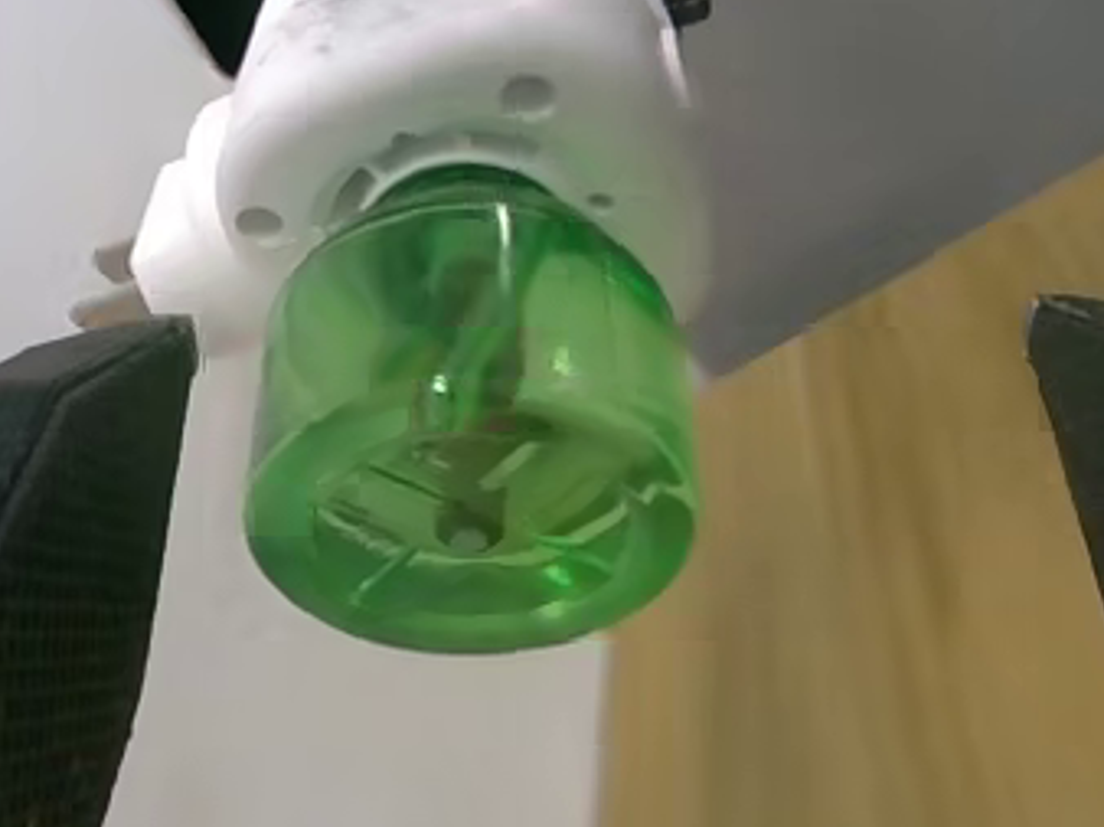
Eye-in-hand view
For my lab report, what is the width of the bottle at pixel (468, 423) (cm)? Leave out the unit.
4.1
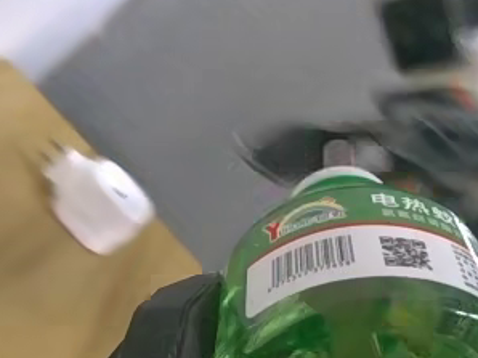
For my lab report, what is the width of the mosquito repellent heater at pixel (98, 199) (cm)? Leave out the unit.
8.6
